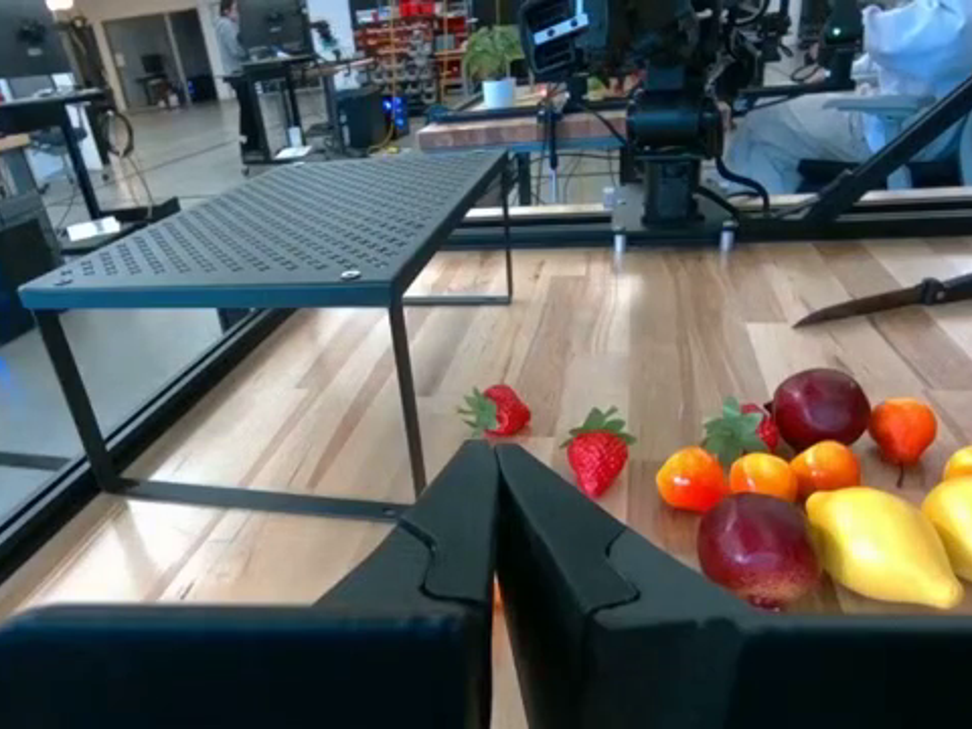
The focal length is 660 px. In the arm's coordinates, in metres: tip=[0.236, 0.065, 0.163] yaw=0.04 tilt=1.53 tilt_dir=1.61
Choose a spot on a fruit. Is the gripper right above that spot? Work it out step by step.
Fruit: at (883, 555)
Spot straight below the gripper: below the image
Gap right in the image ≈ 0.158 m
Gap up in the image ≈ 0.123 m
Image right, in the arm's axes = (cos(yaw), sin(yaw)) = (cos(0.04), sin(0.04)) = (0.999, 0.040)
Image up, in the arm's axes = (-sin(yaw), cos(yaw)) = (-0.040, 0.999)
Move = gap right × image right + gap up × image up = 0.158 × (0.999, 0.040) + 0.123 × (-0.040, 0.999) = (0.153, 0.129) m
New position = tip + move = (0.236, 0.065) + (0.153, 0.129) = (0.389, 0.194) m
Distance to move = √(0.153² + 0.129²) = 0.200 m
Lined up (within 0.02 m)? 0.200 ≥ 0.02, so no
